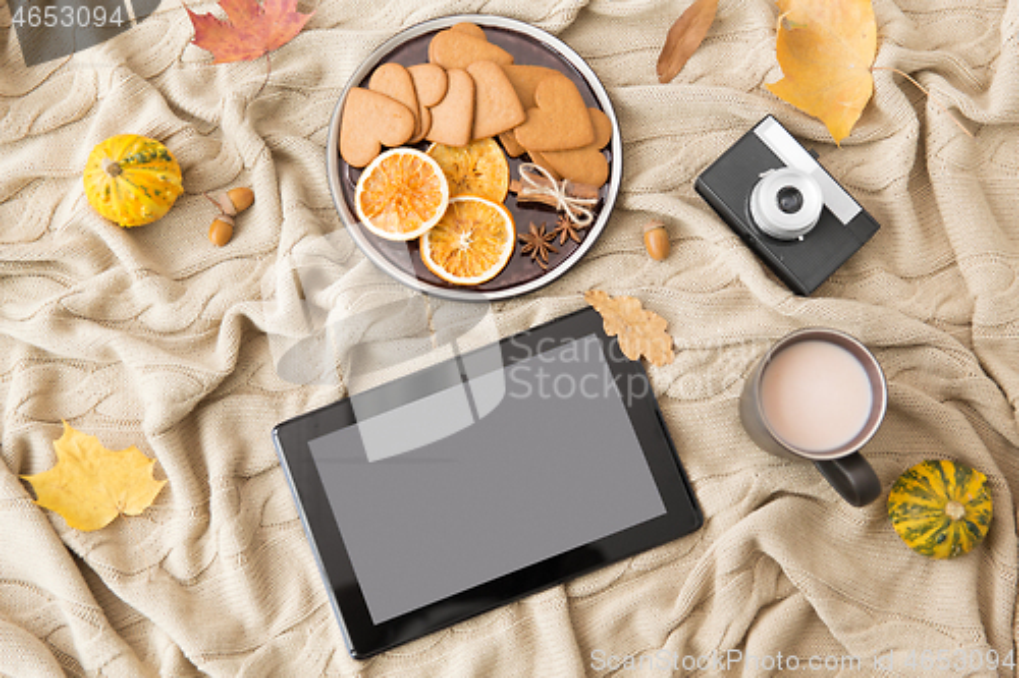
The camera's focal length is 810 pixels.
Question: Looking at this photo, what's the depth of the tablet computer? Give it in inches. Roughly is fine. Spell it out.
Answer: twenty-two inches

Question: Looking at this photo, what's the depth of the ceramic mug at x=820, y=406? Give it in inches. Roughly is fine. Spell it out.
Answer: twenty-one inches

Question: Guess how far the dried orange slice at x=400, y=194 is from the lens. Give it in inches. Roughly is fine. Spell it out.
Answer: twenty-two inches

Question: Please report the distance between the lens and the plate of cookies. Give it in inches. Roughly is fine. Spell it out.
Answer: twenty-three inches

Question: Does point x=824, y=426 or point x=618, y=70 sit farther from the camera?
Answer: point x=618, y=70

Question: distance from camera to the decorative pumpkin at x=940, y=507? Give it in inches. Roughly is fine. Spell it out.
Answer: twenty-two inches

